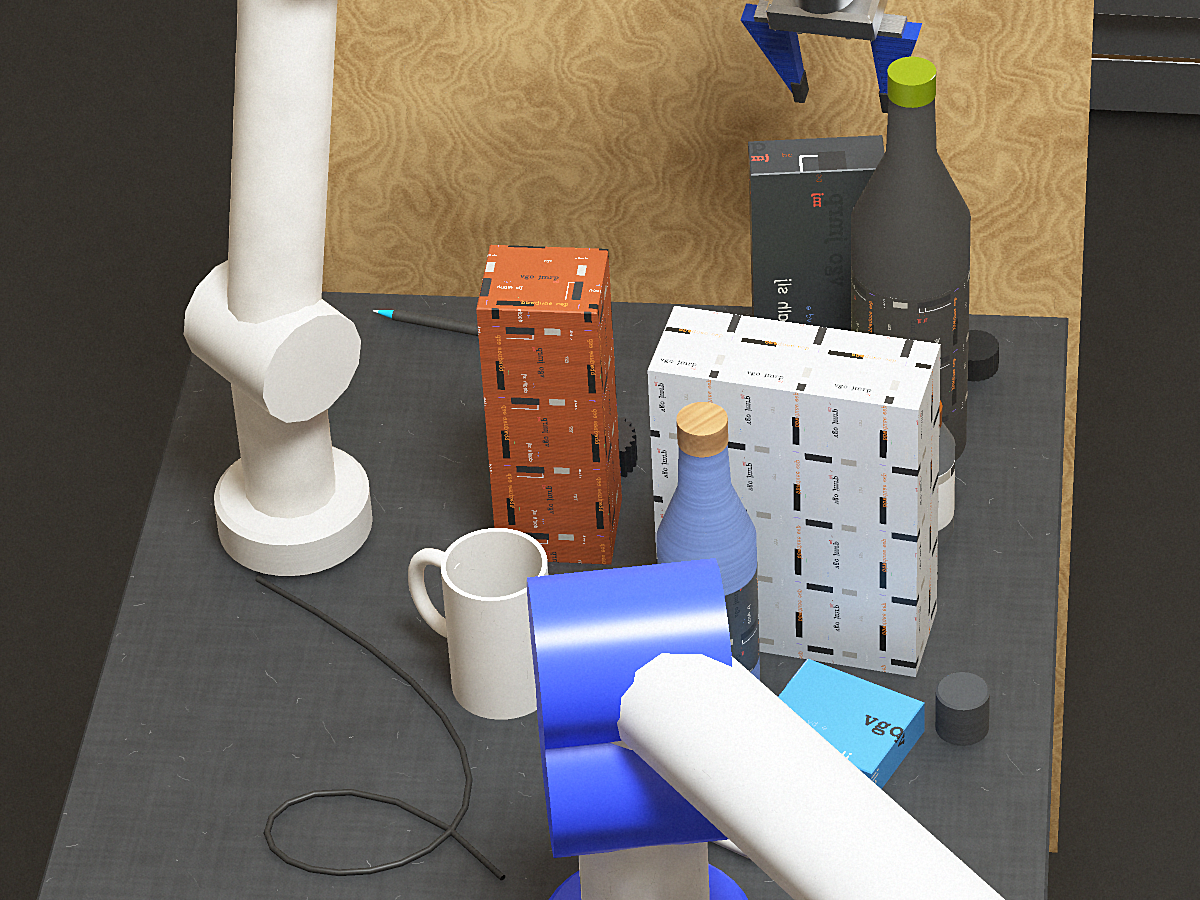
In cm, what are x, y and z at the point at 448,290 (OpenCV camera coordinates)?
(-12.0, -12.7, 326.4)

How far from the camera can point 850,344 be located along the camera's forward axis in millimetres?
2459

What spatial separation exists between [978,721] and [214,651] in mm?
487

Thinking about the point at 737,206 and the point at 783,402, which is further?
the point at 737,206

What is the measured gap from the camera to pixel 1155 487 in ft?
13.017

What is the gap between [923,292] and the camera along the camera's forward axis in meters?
2.596

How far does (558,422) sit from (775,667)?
8.06 inches

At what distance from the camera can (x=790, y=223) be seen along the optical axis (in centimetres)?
269.7

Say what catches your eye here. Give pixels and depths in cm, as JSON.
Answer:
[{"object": "pen", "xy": [430, 321], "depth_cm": 283.1}]

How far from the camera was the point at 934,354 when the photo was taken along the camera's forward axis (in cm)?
244.8

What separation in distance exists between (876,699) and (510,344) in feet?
1.027

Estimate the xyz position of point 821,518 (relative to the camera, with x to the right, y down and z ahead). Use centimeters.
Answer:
(13.4, 4.2, 249.1)

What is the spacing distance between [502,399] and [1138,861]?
1.232 metres

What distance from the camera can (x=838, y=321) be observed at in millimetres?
2753

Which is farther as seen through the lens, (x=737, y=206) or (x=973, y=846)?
(x=737, y=206)

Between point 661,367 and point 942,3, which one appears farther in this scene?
point 942,3

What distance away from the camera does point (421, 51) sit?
10.204 feet

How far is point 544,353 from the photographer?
2.534 meters
